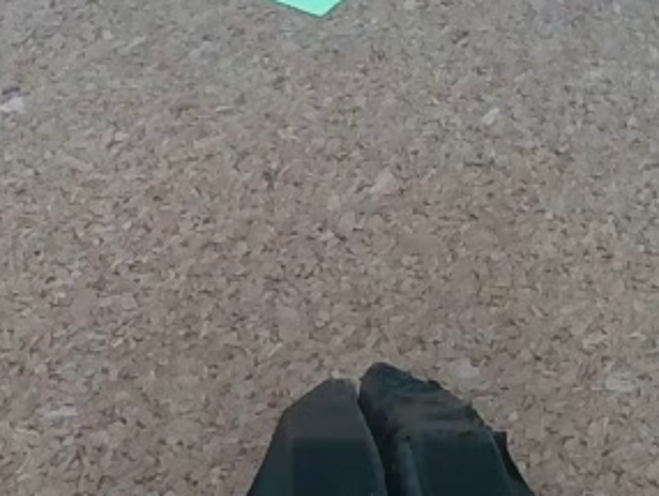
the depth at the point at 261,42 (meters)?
0.164
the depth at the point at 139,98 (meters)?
0.150
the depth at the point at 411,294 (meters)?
0.123
